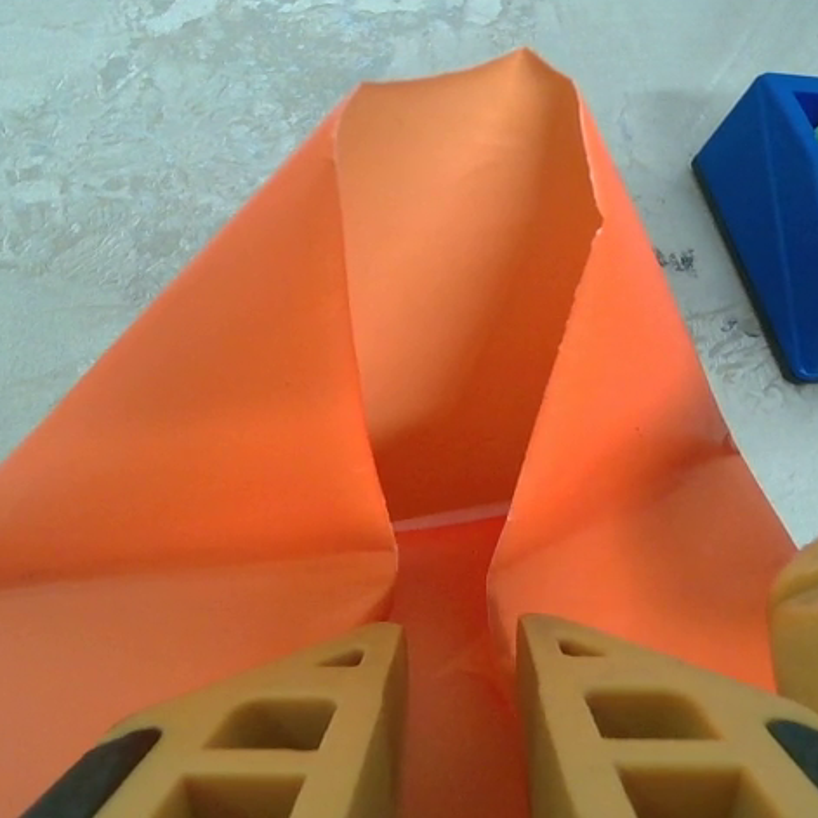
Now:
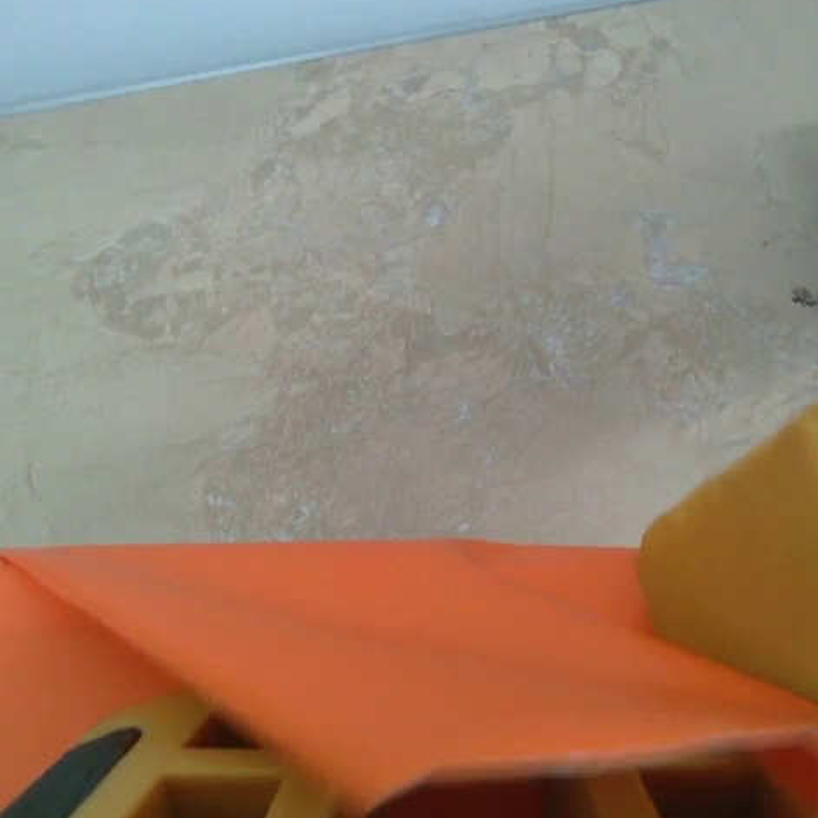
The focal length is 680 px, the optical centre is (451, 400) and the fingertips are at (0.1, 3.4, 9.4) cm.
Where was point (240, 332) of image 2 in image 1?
[96, 255]
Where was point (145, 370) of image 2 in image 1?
out of view
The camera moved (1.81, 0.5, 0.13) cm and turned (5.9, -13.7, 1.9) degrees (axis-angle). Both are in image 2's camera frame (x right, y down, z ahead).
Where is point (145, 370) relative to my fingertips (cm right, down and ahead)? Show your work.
Match in image 1: out of view, so can't triangulate
Depth by eye ≈ 29.6 cm
Right of the camera ≈ -13.5 cm
Down from the camera ≈ -1.3 cm
From the fingertips = (right, down, depth) − fingertips = (-13.5, -1.3, 29.6) − (0.1, 3.4, 9.4) = (-13.6, -4.7, 20.2) cm
Between the fingers? no
